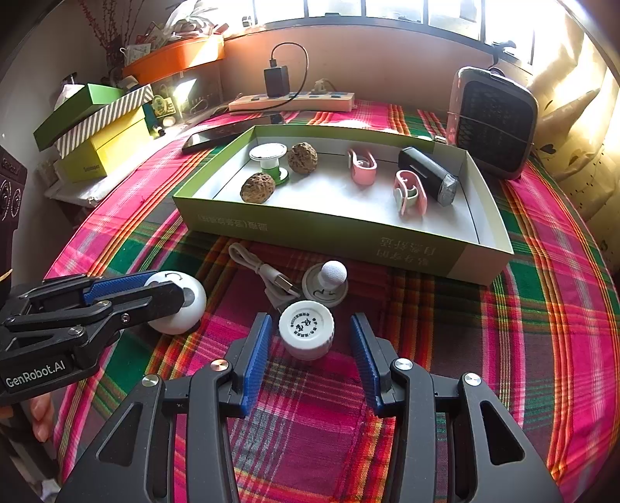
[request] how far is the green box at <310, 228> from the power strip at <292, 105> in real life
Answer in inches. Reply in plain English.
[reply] A string stretched from the power strip at <292, 105> to the green box at <310, 228> would measure 14 inches.
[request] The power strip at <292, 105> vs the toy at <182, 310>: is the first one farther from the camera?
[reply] yes
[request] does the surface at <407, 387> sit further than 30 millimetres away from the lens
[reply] yes
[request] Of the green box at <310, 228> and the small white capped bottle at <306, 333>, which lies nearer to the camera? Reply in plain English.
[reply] Of the green box at <310, 228> and the small white capped bottle at <306, 333>, the shallower in depth is the small white capped bottle.
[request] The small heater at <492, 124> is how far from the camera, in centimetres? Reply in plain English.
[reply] Measured from the camera, the small heater at <492, 124> is 18 centimetres away.
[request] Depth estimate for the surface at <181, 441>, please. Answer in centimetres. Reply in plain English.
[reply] The surface at <181, 441> sits 9 centimetres from the camera.
